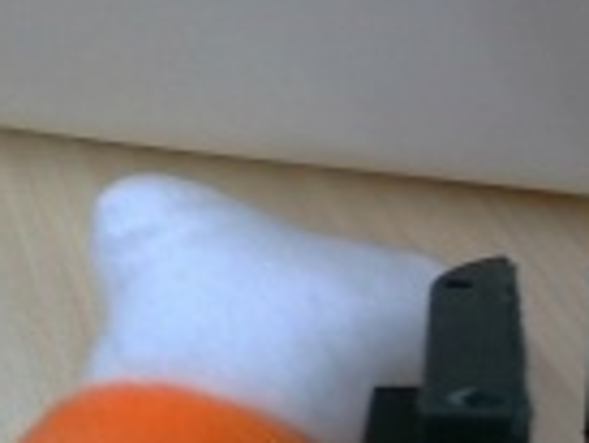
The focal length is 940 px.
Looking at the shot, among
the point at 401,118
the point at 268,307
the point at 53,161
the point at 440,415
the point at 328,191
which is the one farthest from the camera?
the point at 53,161

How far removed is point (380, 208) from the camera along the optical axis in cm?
17.7

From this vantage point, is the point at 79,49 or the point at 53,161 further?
the point at 53,161

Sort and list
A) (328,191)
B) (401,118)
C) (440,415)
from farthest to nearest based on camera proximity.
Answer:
(328,191) → (401,118) → (440,415)

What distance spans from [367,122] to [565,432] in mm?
60

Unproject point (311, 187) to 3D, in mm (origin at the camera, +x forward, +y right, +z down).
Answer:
(184, 4, -6)

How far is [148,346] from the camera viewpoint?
0.10 meters

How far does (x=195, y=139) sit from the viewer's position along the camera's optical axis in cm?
17.9

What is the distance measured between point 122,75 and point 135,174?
0.03 metres

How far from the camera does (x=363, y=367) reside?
0.330 feet

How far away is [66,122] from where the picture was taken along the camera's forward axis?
188 millimetres

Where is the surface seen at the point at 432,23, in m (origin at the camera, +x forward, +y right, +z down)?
(0.133, 0.020, -0.028)

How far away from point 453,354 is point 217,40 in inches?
3.27

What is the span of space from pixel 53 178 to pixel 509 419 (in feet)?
0.47

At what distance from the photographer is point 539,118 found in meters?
0.14

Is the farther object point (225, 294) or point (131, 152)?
point (131, 152)

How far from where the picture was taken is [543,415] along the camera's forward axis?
0.14 meters

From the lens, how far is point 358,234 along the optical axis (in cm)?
17.5

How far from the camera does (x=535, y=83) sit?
0.14 meters

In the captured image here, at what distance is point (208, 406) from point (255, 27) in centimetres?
7.1

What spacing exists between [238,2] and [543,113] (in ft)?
0.16

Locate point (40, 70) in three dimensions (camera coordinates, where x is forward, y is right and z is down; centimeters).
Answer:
(17.5, -4.3, -2.6)

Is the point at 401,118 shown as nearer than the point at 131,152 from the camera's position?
Yes
